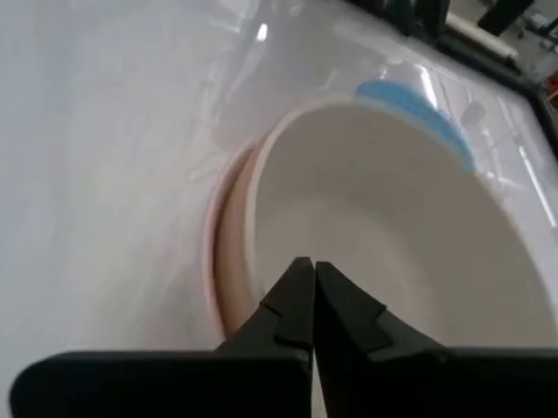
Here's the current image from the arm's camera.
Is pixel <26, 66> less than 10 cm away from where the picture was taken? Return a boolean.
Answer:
false
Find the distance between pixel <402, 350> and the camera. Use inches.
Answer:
Pixel <402, 350> sits about 2.3 in away.
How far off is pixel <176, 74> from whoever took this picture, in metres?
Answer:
Its depth is about 0.346 m.
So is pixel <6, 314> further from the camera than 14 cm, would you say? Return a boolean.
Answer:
true
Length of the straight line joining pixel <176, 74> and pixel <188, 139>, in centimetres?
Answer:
My estimate is 7.9 cm.
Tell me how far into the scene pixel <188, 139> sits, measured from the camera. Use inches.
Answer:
The camera is 12.2 in from pixel <188, 139>.
